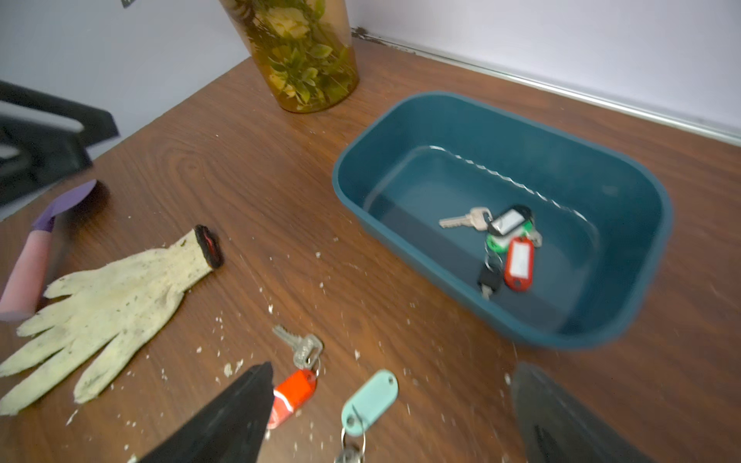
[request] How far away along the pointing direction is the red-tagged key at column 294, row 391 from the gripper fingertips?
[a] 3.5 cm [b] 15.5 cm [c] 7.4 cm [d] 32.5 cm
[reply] c
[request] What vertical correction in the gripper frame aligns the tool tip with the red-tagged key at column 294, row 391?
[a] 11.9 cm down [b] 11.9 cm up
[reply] a
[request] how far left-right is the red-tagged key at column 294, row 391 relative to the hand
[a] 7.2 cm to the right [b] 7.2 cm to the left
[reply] b
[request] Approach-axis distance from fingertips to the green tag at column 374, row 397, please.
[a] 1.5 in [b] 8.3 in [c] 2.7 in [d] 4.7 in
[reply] c
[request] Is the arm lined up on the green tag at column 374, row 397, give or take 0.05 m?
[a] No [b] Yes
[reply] a
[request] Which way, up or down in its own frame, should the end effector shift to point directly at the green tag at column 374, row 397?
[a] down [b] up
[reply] a
